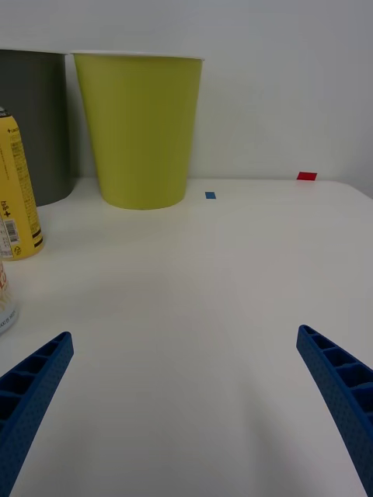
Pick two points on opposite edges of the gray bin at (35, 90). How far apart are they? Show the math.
Actual size ≈ 22.6 cm
Edges: (30, 51), (40, 205)
Apparent size = √((40 - 30)² + (205 - 51)²) = 154 px
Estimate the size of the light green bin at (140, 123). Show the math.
Actual size ≈ 22.6 cm
Edges: (127, 207), (137, 55)
Apparent size = √((137 - 127)² + (207 - 55)²) = 152 px
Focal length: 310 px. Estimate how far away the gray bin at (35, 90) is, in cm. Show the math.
Distance = focal length · actual size / apparent size = 310 · 22.6 / 154 = 45.5 cm
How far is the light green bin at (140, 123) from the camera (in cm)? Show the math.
Distance = focal length · actual size / apparent size = 310 · 22.6 / 152 = 46.1 cm
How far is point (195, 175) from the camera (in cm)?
68.5
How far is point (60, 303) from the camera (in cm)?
31.4
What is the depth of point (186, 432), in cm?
20.9
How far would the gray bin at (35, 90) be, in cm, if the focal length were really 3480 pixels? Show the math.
Distance = focal length · actual size / apparent size = 3480 · 22.6 / 154 = 510.7 cm
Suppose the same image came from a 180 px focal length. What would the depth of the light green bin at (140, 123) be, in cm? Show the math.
Distance = focal length · actual size / apparent size = 180 · 22.6 / 152 = 26.8 cm
